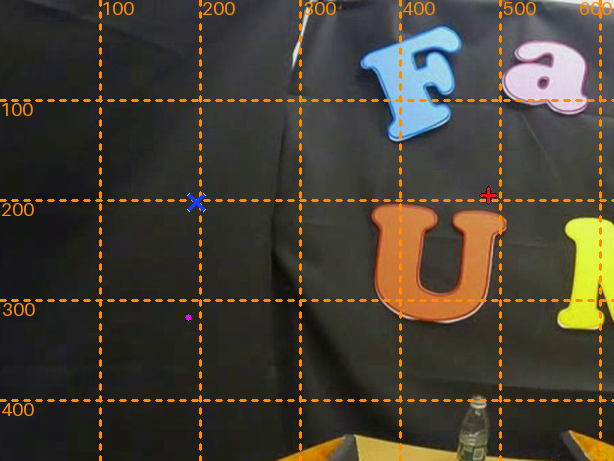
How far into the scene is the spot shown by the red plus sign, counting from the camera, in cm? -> Its depth is about 88.2 cm.
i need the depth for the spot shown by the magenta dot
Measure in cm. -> Maybe 86.7 cm.
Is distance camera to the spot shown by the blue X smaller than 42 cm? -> no
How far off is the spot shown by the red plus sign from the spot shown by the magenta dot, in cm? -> Somewhere around 71.5 cm.
